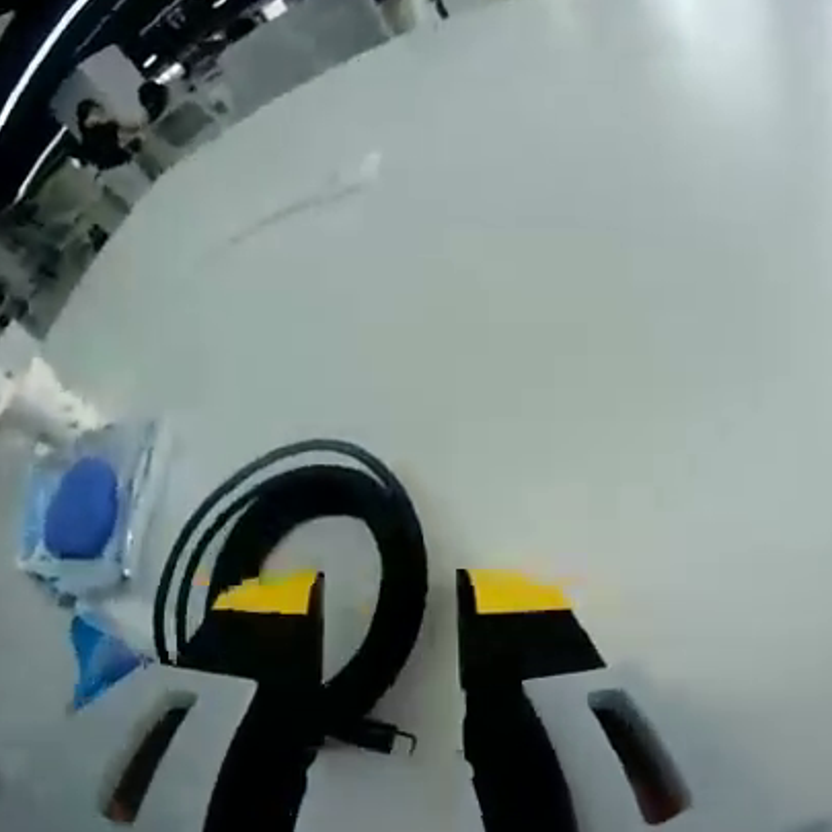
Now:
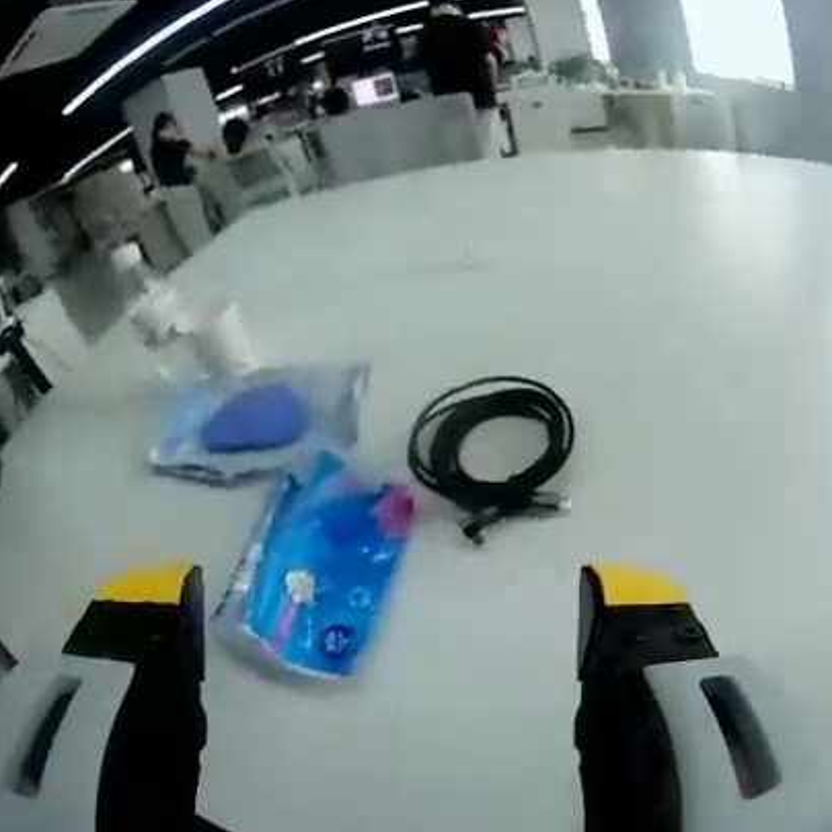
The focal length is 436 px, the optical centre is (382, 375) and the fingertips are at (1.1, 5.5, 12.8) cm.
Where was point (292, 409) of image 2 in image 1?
[108, 492]
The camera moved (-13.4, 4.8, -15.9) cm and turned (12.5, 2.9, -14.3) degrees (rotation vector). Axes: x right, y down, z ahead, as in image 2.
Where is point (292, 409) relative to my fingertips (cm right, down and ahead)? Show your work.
Same point in image 1: (108, 492)
Lens distortion: too large to triangulate
Estimated depth ≈ 36.3 cm
Right of the camera = (x - centre x) · depth / focal length = (292 - 382) · 36.3 / 436 = -7.5 cm
Down from the camera = (y - centre y) · depth / focal length = (409 - 375) · 36.3 / 436 = 2.8 cm
From the fingertips = (right, down, depth) - fingertips = (-7.5, 2.8, 36.3) - (1.1, 5.5, 12.8) = (-8.6, -2.7, 23.5) cm
Would closing now pinch that exact spot? no
